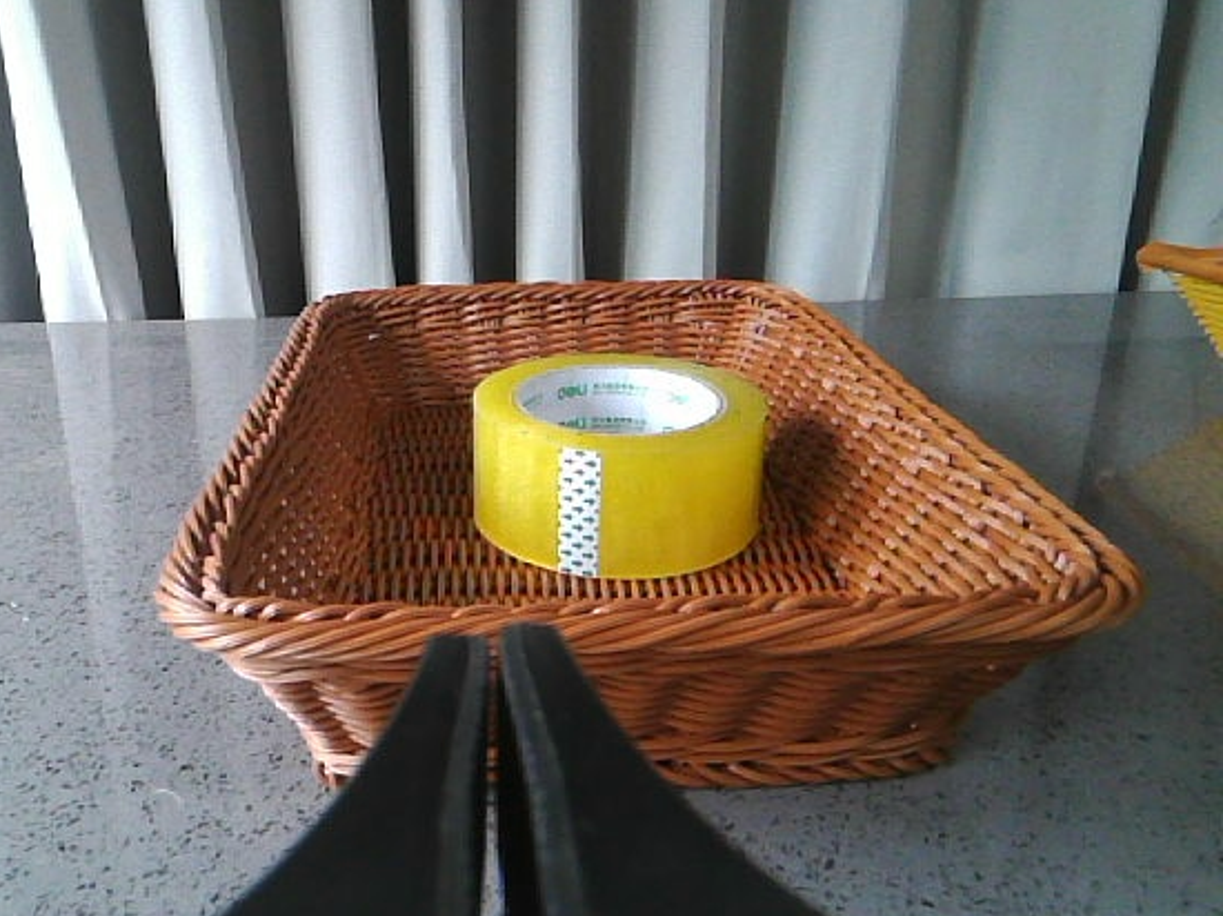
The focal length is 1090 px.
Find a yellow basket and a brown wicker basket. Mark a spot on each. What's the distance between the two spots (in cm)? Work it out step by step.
Yellow basket: pixel (1190, 263), depth ≈ 58.1 cm
Brown wicker basket: pixel (908, 570), depth ≈ 34.6 cm
Difference across the image ≈ 26.8 cm
Depth difference = 58.1 - 34.6 = 23.5 cm
Total distance = √(difference across the image² + depth difference²) = √(26.8² + 23.5²) = 35.6 cm
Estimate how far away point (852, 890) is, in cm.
26.0
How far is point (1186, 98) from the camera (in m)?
0.740
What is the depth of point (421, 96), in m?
0.735
